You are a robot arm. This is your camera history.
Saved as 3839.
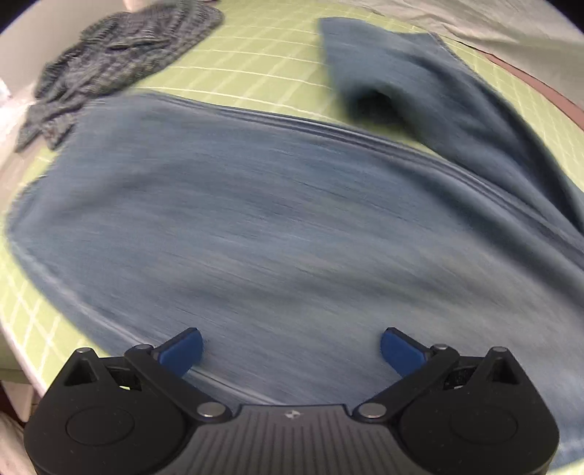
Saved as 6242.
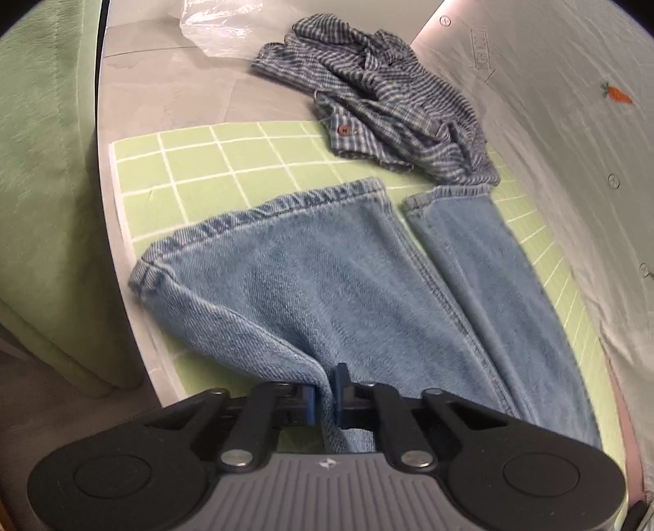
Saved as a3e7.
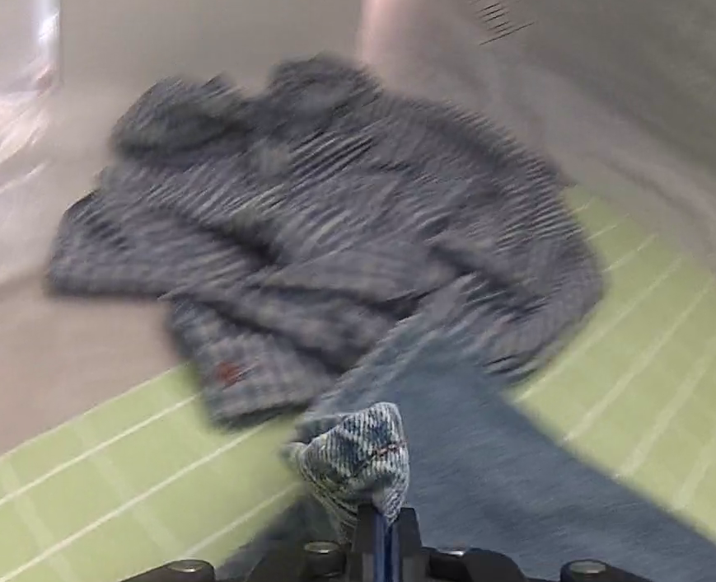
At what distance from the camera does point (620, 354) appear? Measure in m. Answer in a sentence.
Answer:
Its depth is about 0.415 m.
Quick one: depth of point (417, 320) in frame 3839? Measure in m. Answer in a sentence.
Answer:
It's 0.127 m away.
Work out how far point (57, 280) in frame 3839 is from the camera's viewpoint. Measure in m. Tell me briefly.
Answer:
About 0.151 m from the camera.
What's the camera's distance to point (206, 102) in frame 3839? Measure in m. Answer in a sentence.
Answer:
It's roughly 0.192 m from the lens.
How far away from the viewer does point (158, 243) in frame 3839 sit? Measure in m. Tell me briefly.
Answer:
0.151 m.
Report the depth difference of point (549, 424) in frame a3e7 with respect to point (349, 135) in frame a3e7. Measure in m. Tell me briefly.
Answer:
About -0.213 m.
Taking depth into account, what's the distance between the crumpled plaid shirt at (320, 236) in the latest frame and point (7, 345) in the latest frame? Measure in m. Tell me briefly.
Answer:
Around 0.205 m.
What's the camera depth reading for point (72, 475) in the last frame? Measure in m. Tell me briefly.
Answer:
Close to 0.267 m.
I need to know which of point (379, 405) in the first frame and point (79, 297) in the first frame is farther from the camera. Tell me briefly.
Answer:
point (79, 297) in the first frame
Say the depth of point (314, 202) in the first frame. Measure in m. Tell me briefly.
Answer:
0.149 m, roughly.
